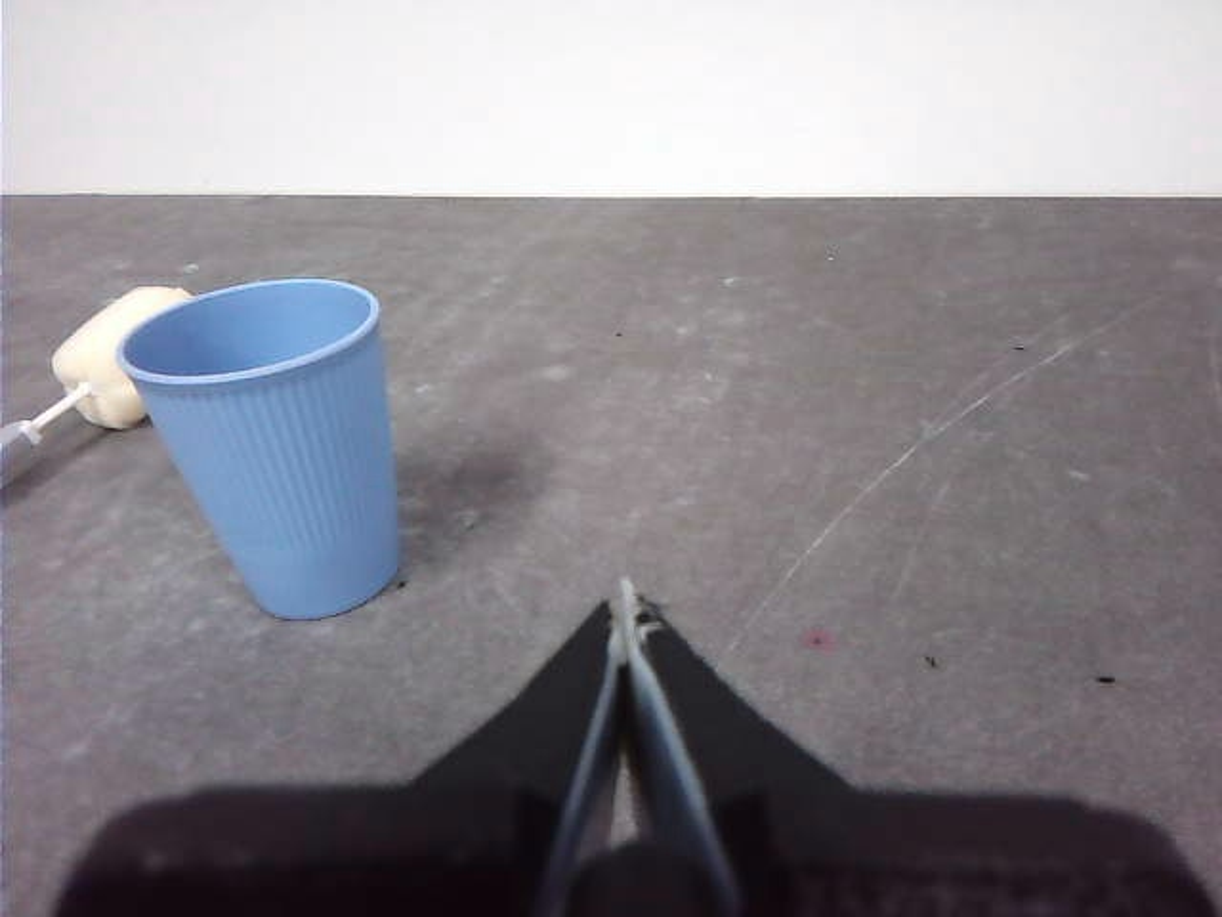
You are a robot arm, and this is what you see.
(1) What would the blue ribbed cup measure tip to tip? Answer in a sentence.
Solution: It's about 12.0cm long.
(2) Does the blue ribbed cup measure wider than 4cm across?
Solution: Yes
